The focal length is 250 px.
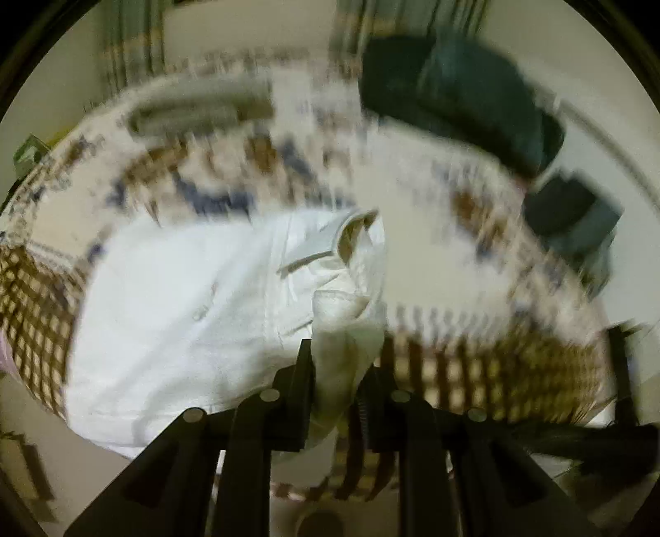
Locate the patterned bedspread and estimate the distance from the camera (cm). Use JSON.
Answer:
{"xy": [433, 256], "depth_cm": 29.1}

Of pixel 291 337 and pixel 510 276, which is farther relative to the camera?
pixel 510 276

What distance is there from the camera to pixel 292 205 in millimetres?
305

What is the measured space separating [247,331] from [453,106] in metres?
0.616

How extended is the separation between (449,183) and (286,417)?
1.555ft

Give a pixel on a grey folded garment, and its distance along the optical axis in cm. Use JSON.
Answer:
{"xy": [194, 107], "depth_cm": 35.4}

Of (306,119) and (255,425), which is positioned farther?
(306,119)

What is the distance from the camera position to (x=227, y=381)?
174mm

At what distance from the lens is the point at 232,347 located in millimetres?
183

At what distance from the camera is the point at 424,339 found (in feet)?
0.755

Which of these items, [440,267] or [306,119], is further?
[306,119]

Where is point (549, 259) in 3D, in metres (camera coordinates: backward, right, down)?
(-0.373, 0.443, -0.042)

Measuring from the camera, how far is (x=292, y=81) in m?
0.614

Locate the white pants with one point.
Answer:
(342, 331)

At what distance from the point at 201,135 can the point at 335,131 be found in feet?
0.868

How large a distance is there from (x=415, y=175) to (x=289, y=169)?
0.217 meters

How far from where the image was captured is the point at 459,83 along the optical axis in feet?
1.330

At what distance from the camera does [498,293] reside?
28.5cm

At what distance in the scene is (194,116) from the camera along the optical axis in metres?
0.367

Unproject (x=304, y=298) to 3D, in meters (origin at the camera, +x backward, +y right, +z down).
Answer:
(-0.212, -0.024, 0.015)
